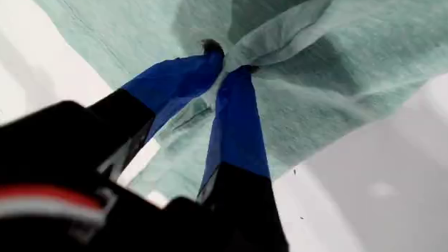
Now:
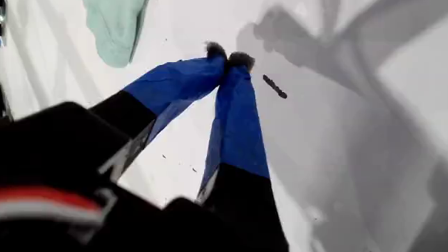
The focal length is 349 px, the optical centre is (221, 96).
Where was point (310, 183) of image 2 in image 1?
out of view
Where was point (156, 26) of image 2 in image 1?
[293, 193]
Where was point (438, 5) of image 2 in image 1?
out of view
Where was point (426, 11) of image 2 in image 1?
out of view
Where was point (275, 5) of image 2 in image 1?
out of view
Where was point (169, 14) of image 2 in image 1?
[323, 197]
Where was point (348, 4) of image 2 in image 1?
out of view
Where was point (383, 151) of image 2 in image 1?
out of view
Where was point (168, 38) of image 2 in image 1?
[310, 210]
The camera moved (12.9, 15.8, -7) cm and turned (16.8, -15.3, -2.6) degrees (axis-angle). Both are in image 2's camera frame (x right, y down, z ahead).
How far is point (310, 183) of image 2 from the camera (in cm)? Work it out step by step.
Same point in image 1: out of view, so can't triangulate
Estimated depth ≈ 17.0 cm
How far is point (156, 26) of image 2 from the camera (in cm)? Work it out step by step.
Same point in image 1: (293, 193)
Lens distortion: small
Without the rotation = (293, 193) rotated by (-16.8, 15.3, 2.6) degrees = (411, 343)
Shift in y = 343 − 26 = 317 px
Pixels from centre = 343 − 96 = 247 px
Depth = (focal length × move down − pixels from centre × move ahead) ÷ shift = (349 × 15.8 − 247 × (-7)) ÷ 317 = (5514.2 − (-1729)) ÷ 317 = 7243.2 ÷ 317 = 22.8 cm
